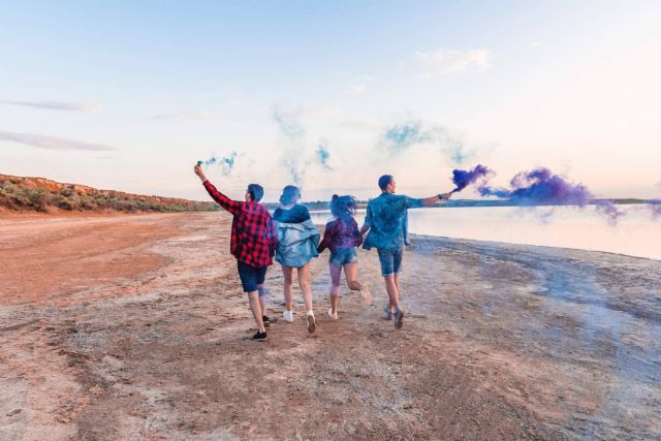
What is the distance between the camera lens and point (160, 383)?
14.3 ft

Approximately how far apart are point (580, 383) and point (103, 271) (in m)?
10.8

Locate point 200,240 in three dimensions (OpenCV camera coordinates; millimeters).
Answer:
(-5855, 886, 19531)

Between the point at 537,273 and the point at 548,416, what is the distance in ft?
28.0

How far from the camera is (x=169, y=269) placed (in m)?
11.5

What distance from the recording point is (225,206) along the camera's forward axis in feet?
17.5

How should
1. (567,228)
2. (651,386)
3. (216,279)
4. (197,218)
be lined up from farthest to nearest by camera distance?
(197,218) > (567,228) > (216,279) > (651,386)

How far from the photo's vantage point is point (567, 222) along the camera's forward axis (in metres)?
39.1

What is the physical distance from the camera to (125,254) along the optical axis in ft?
47.0

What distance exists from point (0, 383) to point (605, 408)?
5833mm

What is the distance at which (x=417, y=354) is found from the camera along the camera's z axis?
5203 mm

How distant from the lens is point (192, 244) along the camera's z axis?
1772 centimetres

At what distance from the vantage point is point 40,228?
23.2 meters

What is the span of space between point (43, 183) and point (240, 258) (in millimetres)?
62508

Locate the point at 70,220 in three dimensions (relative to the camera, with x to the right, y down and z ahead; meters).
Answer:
(-18.96, 0.00, 31.56)

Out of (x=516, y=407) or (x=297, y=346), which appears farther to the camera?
(x=297, y=346)

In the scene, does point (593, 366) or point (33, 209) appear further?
point (33, 209)

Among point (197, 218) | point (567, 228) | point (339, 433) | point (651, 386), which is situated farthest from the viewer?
point (197, 218)

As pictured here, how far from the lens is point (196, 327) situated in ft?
20.6

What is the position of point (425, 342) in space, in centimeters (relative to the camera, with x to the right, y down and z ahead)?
(124, 160, 569)

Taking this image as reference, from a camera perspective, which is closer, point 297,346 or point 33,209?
point 297,346

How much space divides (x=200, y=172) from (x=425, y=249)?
12.6m

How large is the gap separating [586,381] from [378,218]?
3261mm
